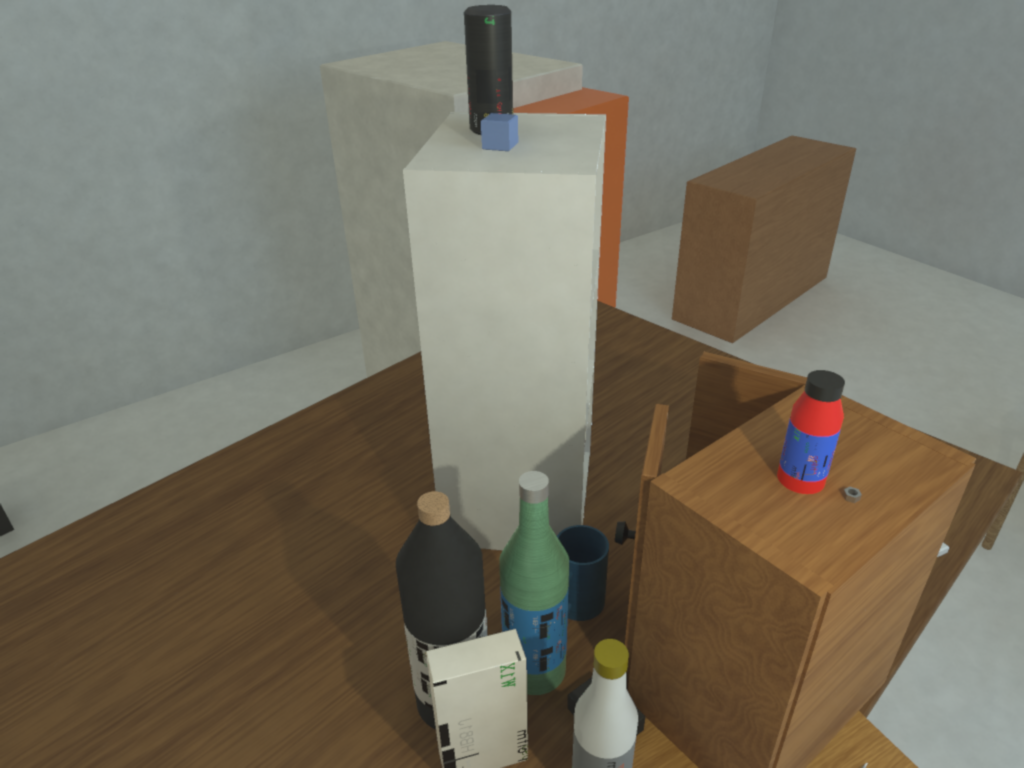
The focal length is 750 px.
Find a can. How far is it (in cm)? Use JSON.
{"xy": [488, 62], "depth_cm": 84.1}
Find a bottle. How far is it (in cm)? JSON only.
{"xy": [438, 591], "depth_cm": 72.5}
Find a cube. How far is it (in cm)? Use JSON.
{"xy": [499, 132], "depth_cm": 82.8}
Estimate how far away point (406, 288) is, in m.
2.315
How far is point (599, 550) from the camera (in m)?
0.981
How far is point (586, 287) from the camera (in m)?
0.835
